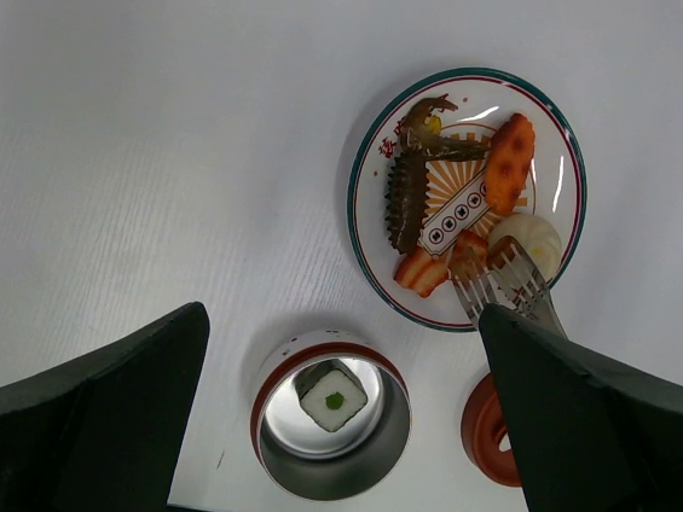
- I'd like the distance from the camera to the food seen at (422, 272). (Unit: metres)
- About 0.357 m.
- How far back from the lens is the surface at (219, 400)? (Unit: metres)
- I'd estimate 0.357 m.
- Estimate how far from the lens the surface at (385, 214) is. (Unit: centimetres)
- About 35.1 cm.
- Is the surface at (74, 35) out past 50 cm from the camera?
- no
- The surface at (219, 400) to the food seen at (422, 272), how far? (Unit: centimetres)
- 18.1 cm
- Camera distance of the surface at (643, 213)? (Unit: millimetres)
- Around 417 mm.
